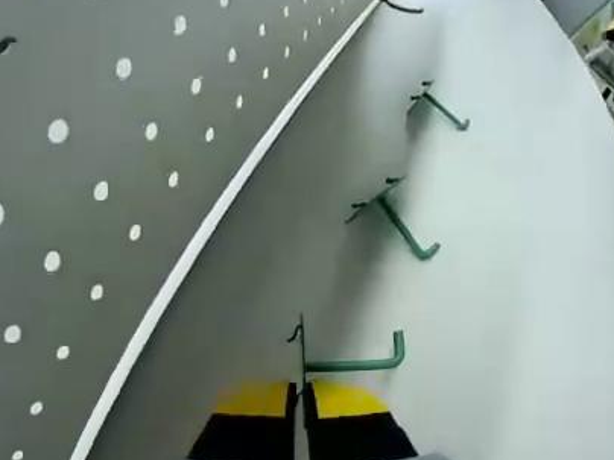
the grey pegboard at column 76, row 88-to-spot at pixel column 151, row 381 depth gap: 7 centimeters
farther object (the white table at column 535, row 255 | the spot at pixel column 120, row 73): the white table at column 535, row 255
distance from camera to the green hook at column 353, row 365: 13 centimeters
